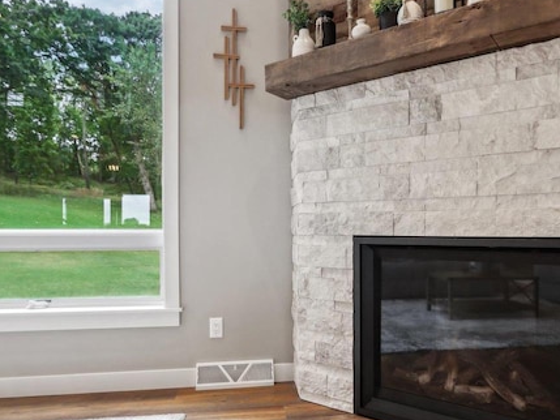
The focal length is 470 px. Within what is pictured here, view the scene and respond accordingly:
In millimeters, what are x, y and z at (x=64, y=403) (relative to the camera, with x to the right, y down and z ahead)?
(-1053, 960, 2411)

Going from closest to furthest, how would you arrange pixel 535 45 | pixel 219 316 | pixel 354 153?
pixel 535 45 → pixel 354 153 → pixel 219 316

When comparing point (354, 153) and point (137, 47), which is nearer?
point (354, 153)

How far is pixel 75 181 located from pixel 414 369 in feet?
6.76

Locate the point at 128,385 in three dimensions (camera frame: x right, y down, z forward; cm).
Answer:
(-80, 94, 258)

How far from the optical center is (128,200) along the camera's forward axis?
8.99ft

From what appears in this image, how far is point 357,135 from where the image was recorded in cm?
216

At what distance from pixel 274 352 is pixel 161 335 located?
62 centimetres

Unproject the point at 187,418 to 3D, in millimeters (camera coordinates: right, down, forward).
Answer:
(-419, 957, 2172)

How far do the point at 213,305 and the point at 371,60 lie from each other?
5.04 feet

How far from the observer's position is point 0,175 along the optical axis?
269 centimetres

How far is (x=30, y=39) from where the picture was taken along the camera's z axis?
2.73 metres

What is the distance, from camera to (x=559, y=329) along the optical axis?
1.64 metres

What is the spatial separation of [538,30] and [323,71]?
90 centimetres

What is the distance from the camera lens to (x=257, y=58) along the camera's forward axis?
8.76 feet

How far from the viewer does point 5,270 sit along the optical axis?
105 inches

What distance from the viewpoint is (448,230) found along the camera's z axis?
73.5 inches

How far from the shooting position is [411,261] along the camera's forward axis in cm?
203

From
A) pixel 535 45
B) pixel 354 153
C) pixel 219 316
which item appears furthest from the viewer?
pixel 219 316

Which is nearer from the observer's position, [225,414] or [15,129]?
[225,414]

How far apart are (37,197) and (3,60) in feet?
2.47

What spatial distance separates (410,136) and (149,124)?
153 cm

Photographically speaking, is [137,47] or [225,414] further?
[137,47]
